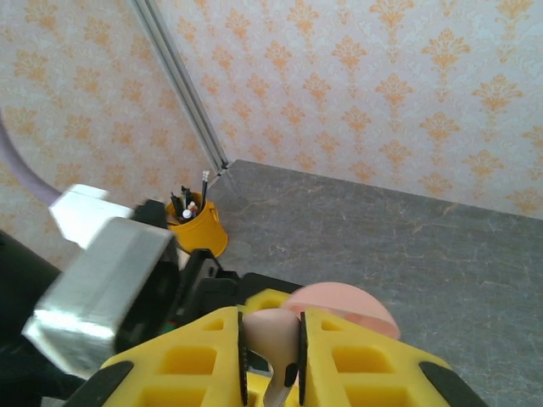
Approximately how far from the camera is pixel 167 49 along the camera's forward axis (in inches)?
29.12

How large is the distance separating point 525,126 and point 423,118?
5.43 inches

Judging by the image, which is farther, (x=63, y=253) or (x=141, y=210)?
(x=63, y=253)

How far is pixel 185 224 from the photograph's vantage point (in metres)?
0.602

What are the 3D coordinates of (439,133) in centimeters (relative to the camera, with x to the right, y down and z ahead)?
(27.2, -11.1, 54.3)

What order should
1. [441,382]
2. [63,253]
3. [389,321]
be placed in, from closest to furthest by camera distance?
[441,382]
[389,321]
[63,253]

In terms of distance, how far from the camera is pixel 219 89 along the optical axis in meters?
0.771

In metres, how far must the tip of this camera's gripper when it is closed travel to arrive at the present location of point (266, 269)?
0.541

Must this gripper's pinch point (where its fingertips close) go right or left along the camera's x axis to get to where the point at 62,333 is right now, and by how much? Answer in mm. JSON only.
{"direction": "left", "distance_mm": 59}

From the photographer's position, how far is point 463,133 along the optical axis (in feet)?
1.709

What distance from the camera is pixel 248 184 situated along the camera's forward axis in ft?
2.719

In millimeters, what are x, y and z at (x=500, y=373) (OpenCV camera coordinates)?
(282, 216, 411)

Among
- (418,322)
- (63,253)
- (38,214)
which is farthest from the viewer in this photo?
(63,253)

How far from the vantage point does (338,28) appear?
51.5 centimetres

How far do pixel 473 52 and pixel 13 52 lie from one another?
706mm

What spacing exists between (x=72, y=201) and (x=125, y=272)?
0.168 feet

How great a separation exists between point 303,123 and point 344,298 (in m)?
0.601

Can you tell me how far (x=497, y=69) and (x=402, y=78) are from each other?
12.6 cm

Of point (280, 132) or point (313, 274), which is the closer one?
point (313, 274)

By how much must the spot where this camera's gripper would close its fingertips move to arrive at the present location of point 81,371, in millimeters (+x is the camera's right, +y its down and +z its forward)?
(-62, 20, 12)

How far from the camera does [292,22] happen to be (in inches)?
21.74

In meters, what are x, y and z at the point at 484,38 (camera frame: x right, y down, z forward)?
(0.269, -0.208, 0.420)

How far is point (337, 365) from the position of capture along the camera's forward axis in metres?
0.070

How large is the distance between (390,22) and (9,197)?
692 millimetres

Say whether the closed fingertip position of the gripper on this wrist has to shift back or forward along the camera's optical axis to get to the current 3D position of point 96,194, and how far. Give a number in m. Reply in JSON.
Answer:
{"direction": "forward", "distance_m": 0.039}

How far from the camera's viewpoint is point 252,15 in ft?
1.918

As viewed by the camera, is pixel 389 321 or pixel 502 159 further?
pixel 502 159
